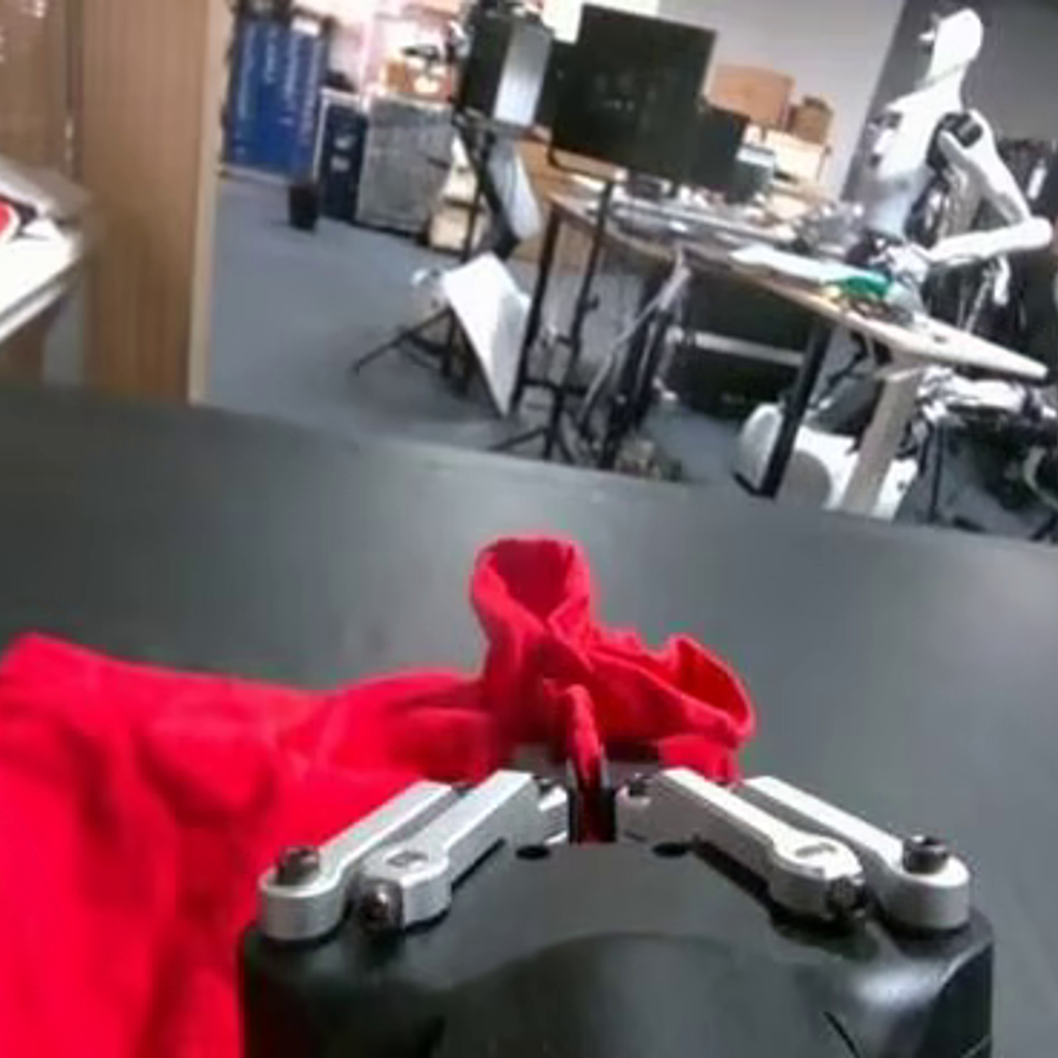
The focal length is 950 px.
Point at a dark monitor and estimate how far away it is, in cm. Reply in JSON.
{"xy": [631, 96], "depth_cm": 213.5}
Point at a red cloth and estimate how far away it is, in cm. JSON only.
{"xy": [136, 780], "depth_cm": 28.1}
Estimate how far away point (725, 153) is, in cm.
392.3
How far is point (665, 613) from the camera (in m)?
0.509
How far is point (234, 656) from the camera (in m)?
0.386
